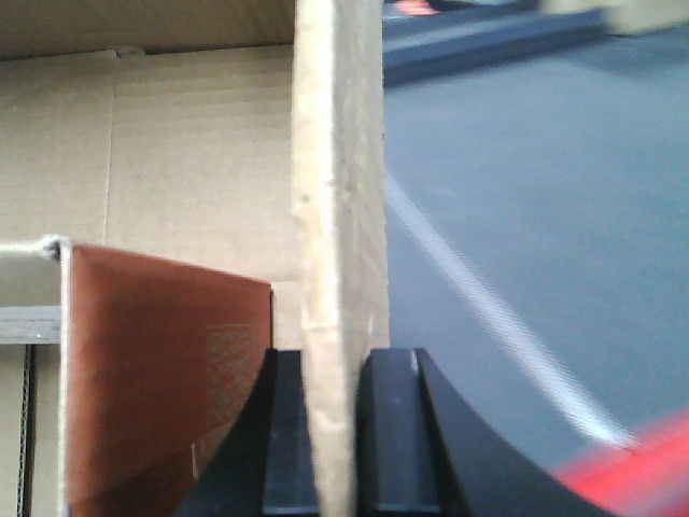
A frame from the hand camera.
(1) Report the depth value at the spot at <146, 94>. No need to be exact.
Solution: Close to 31 centimetres.
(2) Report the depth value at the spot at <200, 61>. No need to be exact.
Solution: Close to 31 centimetres.
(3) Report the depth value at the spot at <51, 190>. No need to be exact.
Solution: Close to 31 centimetres.
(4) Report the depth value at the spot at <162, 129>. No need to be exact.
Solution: Close to 31 centimetres.
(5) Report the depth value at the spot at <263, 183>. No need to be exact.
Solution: Close to 30 centimetres.
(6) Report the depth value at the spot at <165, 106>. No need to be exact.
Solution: Close to 31 centimetres.
